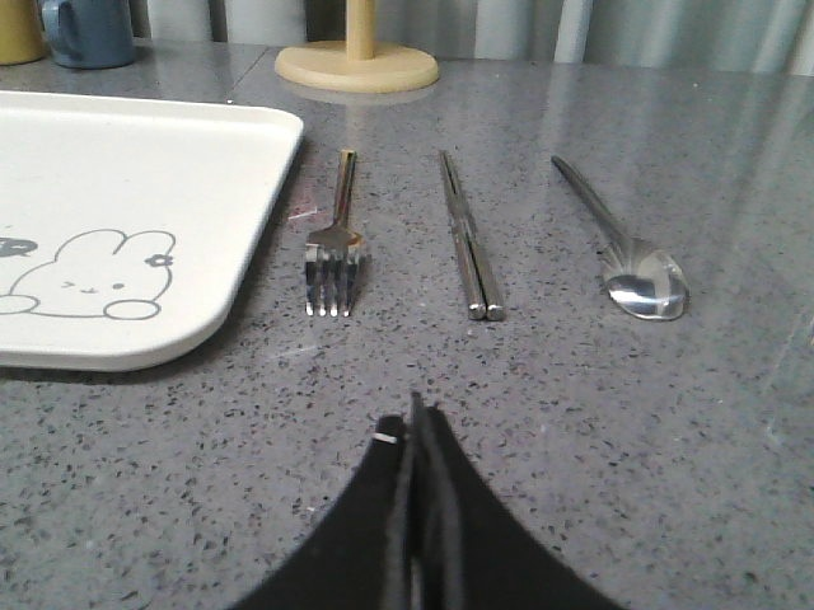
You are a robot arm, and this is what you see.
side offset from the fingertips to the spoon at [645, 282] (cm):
right by 10
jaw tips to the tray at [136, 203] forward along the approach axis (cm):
22
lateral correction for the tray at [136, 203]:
left
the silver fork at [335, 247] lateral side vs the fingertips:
left
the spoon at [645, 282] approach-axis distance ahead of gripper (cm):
16
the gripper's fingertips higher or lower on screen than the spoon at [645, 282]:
lower
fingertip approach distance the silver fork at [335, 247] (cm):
16
